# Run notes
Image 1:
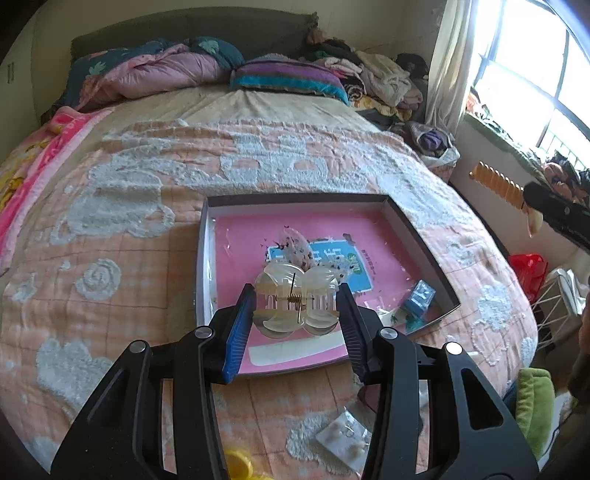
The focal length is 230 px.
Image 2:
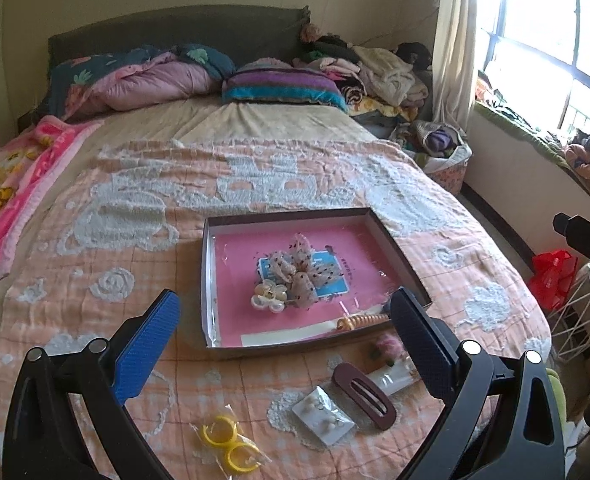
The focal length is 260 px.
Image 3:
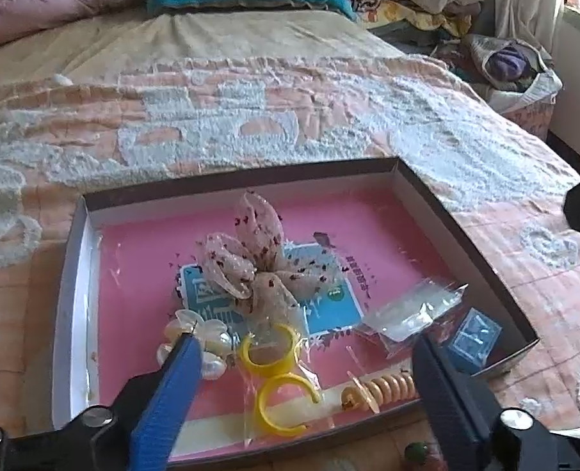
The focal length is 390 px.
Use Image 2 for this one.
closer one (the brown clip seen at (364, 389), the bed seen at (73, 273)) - The brown clip.
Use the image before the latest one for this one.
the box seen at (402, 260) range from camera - 39.4 centimetres.
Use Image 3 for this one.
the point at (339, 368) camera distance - 24.5 centimetres.
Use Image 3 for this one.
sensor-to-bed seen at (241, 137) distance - 45.7 centimetres.
